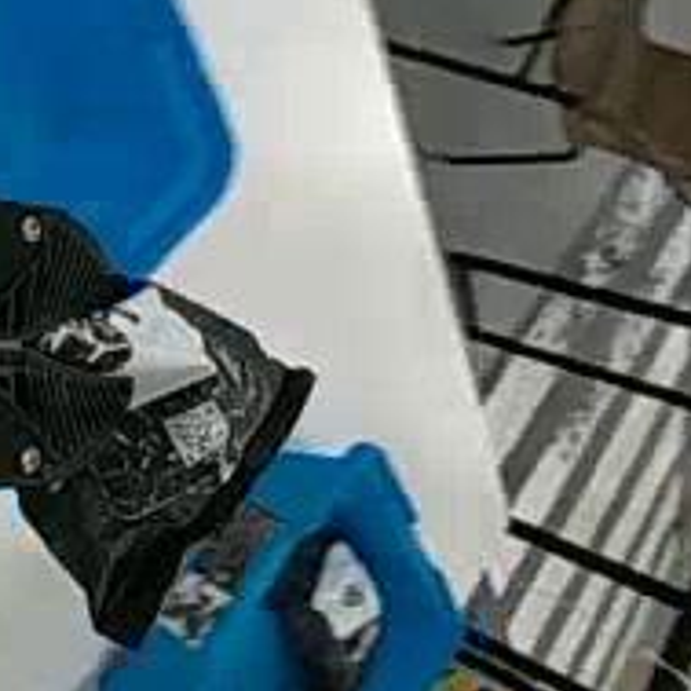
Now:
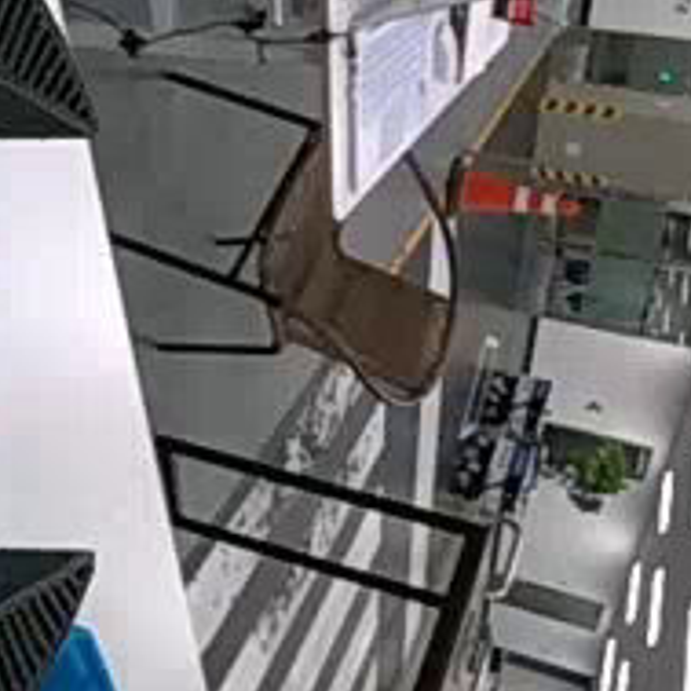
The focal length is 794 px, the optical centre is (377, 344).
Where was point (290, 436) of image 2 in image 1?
[588, 249]
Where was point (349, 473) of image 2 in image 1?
[652, 286]
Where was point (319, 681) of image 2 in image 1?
[619, 493]
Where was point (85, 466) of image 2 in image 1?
[371, 283]
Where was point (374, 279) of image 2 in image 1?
[685, 67]
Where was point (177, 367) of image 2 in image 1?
[466, 181]
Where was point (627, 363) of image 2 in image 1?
out of view
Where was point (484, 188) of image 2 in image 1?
out of view
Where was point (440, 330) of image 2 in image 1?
out of view
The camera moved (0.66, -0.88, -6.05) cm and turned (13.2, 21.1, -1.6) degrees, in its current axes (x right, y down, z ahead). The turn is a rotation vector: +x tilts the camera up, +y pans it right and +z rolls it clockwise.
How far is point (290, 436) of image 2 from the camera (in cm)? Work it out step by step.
Same point in image 1: (588, 249)
Lens distortion: small
Without the rotation = (588, 249) rotated by (-13.2, -21.1, 1.6) degrees = (289, 437)
Parallax in x = 289 − 290 = -1 px, too small to triangulate
Estimated depth ≈ 328.0 cm
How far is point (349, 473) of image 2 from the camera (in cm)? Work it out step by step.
Same point in image 1: (652, 286)
Lens distortion: small
Without the rotation = (652, 286) rotated by (-13.2, -21.1, 1.6) degrees = (348, 474)
Parallax in x = 348 − 349 = -1 px, too small to triangulate
Estimated depth ≈ 426.6 cm
